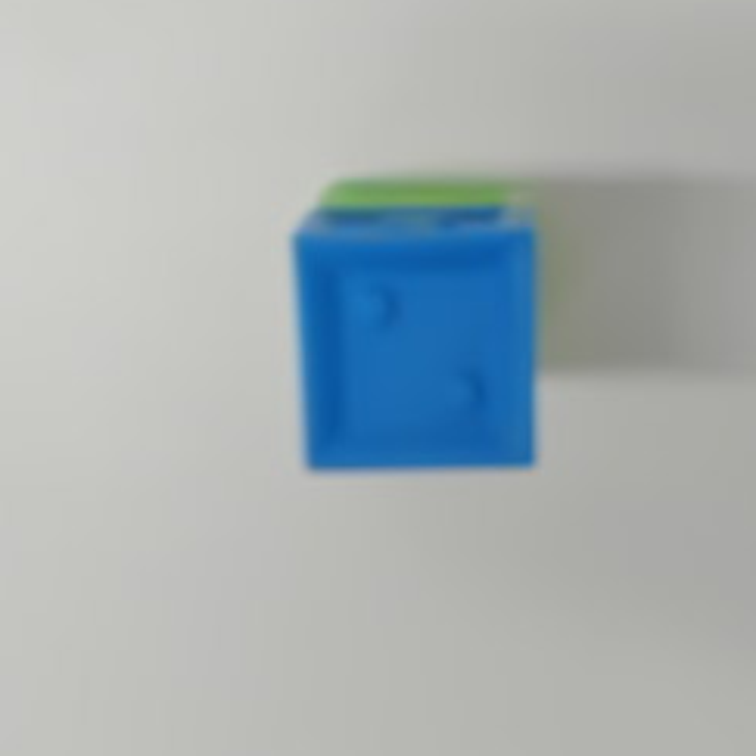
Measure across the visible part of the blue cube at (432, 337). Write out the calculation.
Real size ~ 5.1 cm
Endpoints: (304, 340), (534, 335)
Apparent size = sqrt((534 - 304)**2 + (340 - 335)**2) = 230 px
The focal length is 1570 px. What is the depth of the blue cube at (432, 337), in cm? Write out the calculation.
Distance from the camera = focal length * real size / apparent size = 1570 * 5.1 / 230 = 34.8 cm
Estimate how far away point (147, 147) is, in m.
0.440
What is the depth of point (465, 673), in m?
0.484
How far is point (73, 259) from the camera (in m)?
0.449
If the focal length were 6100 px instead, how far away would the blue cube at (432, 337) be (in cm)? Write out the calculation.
Distance from the camera = focal length * real size / apparent size = 6100 * 5.1 / 230 = 135.3 cm
